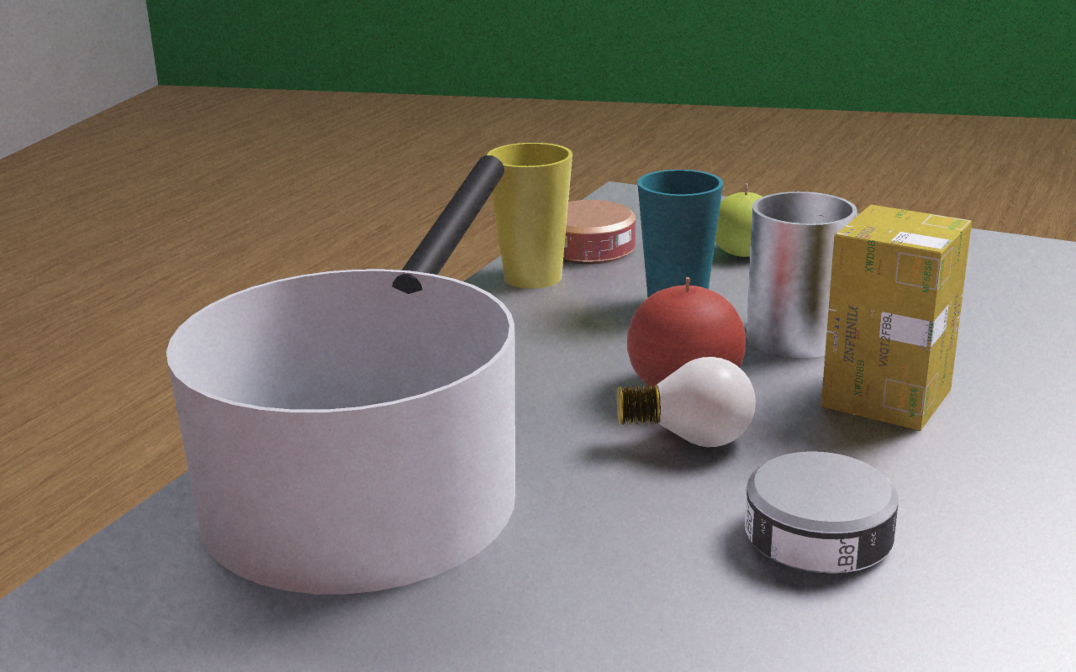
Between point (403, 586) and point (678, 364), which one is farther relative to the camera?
point (678, 364)

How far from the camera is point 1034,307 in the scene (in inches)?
41.02

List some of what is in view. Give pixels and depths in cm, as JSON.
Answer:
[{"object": "cup", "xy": [678, 227], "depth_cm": 99.8}, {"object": "can", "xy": [820, 512], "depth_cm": 70.6}]

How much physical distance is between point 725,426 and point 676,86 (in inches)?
143.61

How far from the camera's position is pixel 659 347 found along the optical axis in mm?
871

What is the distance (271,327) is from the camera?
82.8cm

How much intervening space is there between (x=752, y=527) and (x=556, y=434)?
18.0 cm

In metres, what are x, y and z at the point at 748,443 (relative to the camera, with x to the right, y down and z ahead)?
(0.139, 0.072, 0.849)

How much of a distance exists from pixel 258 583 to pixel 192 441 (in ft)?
0.288

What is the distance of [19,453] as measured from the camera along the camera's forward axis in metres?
2.251

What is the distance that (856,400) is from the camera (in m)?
0.876

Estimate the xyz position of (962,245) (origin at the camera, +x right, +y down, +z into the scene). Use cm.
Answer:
(28.2, -6.0, 85.1)

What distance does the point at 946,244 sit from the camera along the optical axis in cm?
81.9

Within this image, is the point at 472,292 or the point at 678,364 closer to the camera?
the point at 472,292

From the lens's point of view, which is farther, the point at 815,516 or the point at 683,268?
the point at 683,268

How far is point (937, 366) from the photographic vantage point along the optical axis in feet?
2.825

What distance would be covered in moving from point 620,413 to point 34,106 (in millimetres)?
3732

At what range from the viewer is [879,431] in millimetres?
860
